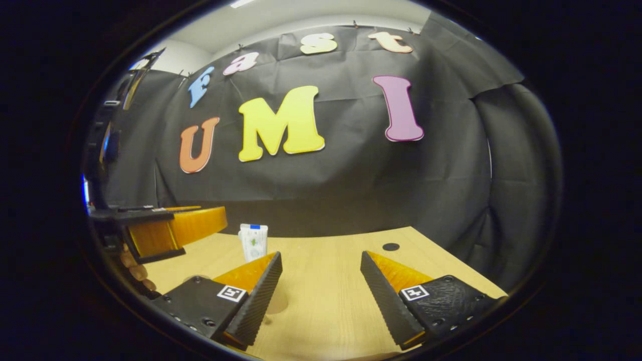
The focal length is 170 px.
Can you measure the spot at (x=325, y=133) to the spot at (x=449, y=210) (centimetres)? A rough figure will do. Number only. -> 60
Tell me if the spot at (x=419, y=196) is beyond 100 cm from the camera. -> Nope.
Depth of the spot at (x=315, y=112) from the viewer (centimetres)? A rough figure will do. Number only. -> 54
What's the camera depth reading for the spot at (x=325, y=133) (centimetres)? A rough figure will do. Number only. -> 54
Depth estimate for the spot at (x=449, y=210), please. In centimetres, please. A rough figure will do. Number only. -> 49
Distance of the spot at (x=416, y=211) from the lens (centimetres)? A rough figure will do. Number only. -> 53
